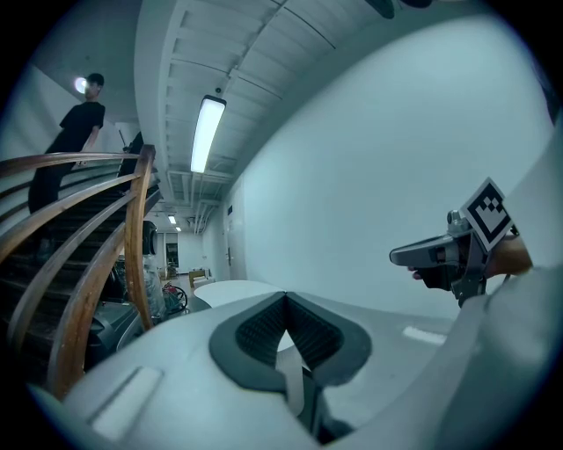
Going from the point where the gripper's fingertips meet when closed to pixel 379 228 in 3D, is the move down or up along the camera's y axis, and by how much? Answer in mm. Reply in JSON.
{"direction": "up", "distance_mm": 44}

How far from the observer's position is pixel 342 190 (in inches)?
24.45

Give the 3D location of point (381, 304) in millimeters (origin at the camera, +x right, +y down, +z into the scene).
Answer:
(410, 335, 452)

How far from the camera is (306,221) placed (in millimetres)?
809

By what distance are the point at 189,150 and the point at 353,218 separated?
2.115 meters

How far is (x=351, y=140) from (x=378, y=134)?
0.455ft

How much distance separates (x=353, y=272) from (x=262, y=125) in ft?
5.348

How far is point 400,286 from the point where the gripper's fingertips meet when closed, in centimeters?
56.1

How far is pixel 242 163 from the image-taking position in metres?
1.666

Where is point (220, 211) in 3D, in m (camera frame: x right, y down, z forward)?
(-1.360, -0.320, 2.605)

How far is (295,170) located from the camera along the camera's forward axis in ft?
2.903

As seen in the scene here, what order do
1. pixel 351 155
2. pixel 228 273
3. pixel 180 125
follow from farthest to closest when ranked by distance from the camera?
pixel 228 273 → pixel 180 125 → pixel 351 155

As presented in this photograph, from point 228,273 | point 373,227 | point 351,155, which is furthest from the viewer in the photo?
point 228,273

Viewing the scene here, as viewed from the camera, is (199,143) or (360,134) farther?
(199,143)

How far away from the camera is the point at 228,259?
7.052 feet

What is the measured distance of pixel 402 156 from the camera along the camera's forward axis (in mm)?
392

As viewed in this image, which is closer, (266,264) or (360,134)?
(360,134)

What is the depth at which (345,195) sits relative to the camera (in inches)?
24.05

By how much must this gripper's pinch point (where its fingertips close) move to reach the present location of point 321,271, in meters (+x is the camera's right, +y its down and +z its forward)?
(0.193, 0.197, 0.605)

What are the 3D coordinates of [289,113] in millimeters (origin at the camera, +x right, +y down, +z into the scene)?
(35, -946, 919)

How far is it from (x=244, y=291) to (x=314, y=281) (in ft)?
1.844

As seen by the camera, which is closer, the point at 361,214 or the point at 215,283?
the point at 361,214

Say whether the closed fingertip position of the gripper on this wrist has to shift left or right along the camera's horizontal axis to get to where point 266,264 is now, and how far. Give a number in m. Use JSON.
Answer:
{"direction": "left", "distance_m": 0.175}

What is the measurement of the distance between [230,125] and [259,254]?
149.5 cm

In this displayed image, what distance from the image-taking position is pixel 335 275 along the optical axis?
64.4cm

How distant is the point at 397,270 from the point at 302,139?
93.5cm

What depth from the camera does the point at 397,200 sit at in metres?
0.427
